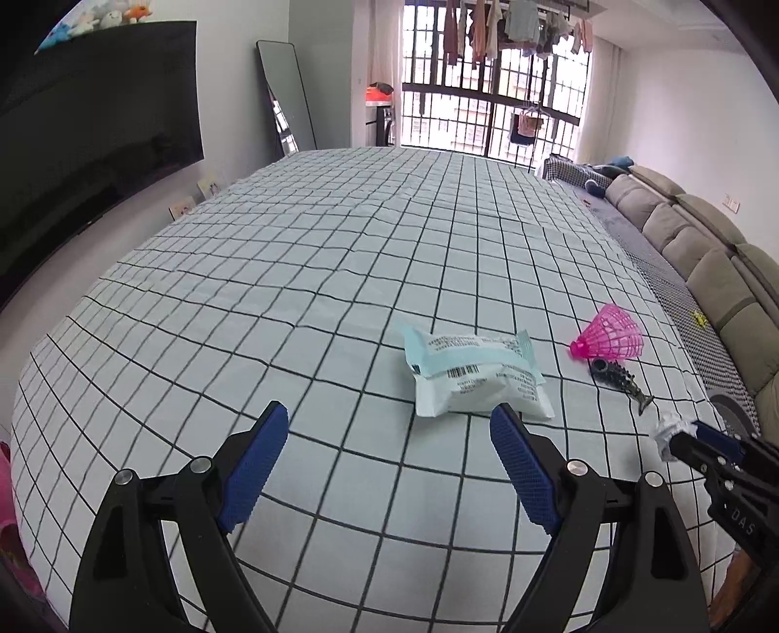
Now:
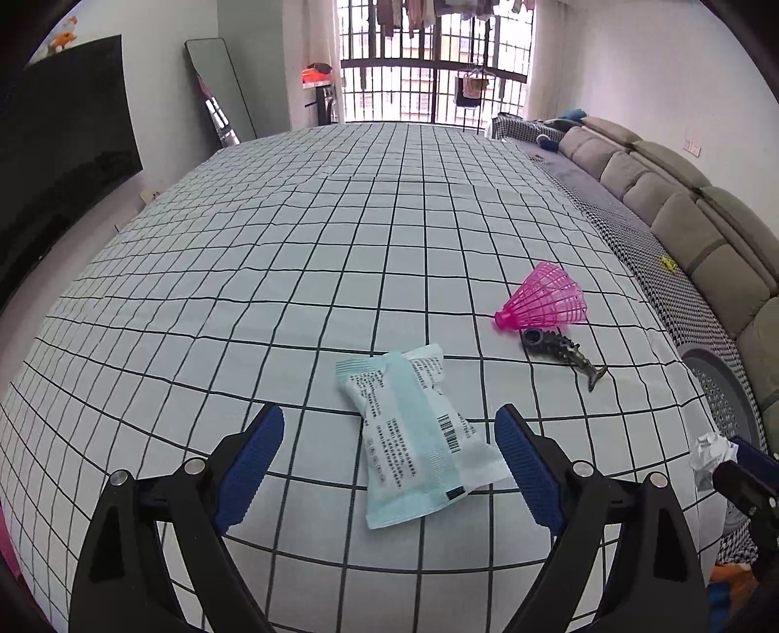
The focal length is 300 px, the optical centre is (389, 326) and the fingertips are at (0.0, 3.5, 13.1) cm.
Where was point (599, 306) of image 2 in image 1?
[647, 347]
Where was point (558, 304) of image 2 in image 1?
[621, 339]
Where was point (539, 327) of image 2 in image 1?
[604, 358]
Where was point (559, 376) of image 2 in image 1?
[617, 400]
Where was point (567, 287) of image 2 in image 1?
[629, 326]
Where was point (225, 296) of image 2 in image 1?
[324, 292]
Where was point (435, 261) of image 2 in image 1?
[518, 292]
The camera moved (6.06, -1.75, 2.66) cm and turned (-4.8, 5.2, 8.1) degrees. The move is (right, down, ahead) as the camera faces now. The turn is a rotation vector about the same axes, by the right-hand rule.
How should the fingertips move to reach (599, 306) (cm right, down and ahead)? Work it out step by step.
Match in image 1: (647, 347)
Lens distortion: significant, but it mostly cancels in the depth
Without the rotation = (647, 347) rotated by (4.8, -5.2, -8.1) degrees = (602, 289)
Disparity in y = 289 - 306 = -17 px
Pixels from centre = 289 - 326 = -37 px
Depth = (focal length · move down - pixels from centre · move ahead) / disparity = (300 · (-1.75) - (-37) · 2.66) / (-17) = (-525 - (-98.42)) / (-17) = -426.58 / (-17) = 25.1 cm
Right of the camera ≈ 21.4 cm
Down from the camera ≈ -2.0 cm
Offset = (right, down, depth) - fingertips = (21.4, -2.0, 25.1) - (0.0, 3.5, 13.1) = (21.4, -5.5, 12.0) cm
Is that point where the fingertips would close? no
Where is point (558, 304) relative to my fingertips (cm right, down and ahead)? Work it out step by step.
Match in image 1: (621, 339)
Lens distortion: too large to triangulate
Estimated depth ≈ 20.0 cm
Right of the camera ≈ 12.7 cm
Down from the camera ≈ -1.7 cm
Offset = (right, down, depth) - fingertips = (12.7, -1.7, 20.0) - (0.0, 3.5, 13.1) = (12.7, -5.2, 6.9) cm
Is that point where the fingertips would close? no
